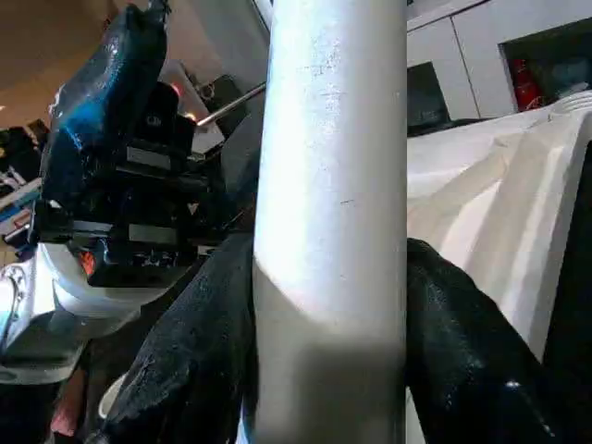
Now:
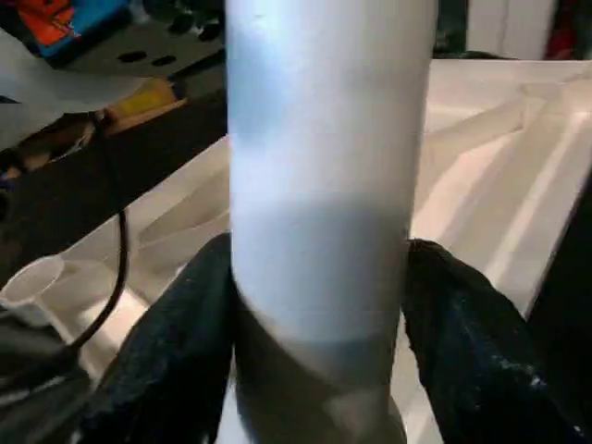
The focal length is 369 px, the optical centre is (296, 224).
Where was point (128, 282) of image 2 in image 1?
hidden
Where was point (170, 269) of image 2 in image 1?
hidden
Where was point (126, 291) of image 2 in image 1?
hidden
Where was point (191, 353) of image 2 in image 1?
on the gripper
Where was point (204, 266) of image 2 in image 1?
on the gripper
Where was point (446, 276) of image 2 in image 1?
on the gripper
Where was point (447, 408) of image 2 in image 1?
on the gripper
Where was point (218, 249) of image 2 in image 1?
on the gripper
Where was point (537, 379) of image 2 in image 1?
on the gripper
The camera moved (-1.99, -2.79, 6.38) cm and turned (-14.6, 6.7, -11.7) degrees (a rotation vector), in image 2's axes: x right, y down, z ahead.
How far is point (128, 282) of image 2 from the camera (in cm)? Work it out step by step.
Same point in image 1: hidden, so can't triangulate
Estimated depth ≈ 32.5 cm
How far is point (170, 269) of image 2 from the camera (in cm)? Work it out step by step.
Same point in image 1: hidden, so can't triangulate
Estimated depth ≈ 33.9 cm
